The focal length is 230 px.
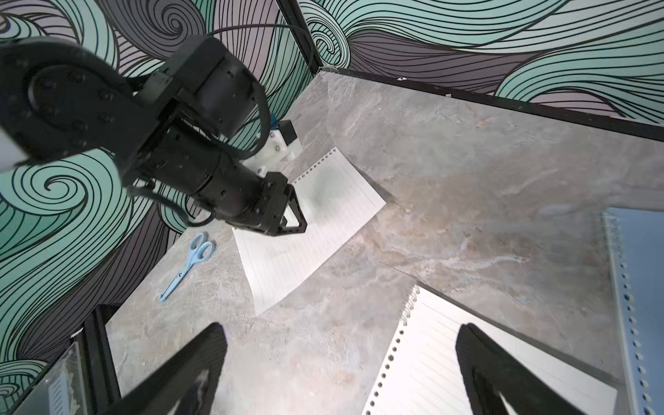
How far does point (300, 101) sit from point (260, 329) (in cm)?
47.3

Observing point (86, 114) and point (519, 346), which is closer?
point (86, 114)

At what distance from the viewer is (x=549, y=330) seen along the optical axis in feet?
0.774

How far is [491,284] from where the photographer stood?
271 millimetres

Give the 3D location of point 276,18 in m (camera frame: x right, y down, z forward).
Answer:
(-0.137, -0.395, 0.532)

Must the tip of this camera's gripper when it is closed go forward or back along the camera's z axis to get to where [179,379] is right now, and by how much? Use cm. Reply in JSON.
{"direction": "back", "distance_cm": 2.4}

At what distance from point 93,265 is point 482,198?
714 mm

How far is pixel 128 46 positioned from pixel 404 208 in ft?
1.691

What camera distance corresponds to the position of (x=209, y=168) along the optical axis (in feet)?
0.748

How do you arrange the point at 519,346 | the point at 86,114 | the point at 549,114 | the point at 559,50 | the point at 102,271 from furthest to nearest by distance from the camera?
the point at 102,271, the point at 549,114, the point at 559,50, the point at 519,346, the point at 86,114

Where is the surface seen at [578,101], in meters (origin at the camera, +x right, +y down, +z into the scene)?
(0.353, -0.140, 0.340)

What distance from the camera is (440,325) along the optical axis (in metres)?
0.269

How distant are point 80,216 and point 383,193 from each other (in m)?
0.551

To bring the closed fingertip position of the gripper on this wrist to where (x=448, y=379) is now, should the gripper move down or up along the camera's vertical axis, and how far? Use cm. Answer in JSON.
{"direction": "down", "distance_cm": 12.2}

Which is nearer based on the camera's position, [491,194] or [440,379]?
[440,379]

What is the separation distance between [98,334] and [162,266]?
166 millimetres

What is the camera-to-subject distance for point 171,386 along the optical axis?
0.223 ft

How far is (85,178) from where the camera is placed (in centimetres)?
41.5

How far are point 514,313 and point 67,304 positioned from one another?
755 mm

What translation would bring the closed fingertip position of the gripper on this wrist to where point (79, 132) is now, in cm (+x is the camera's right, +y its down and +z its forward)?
(-16.5, -9.3, 5.4)

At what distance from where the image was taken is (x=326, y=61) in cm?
61.1

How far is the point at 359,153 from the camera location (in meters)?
0.434

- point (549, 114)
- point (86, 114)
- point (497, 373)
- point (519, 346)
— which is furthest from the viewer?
point (549, 114)

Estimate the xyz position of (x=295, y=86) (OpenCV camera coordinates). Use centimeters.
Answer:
(-11.0, -29.6, 62.9)

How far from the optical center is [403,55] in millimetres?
463

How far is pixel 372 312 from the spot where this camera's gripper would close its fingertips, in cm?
22.6

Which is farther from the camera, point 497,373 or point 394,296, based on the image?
point 394,296
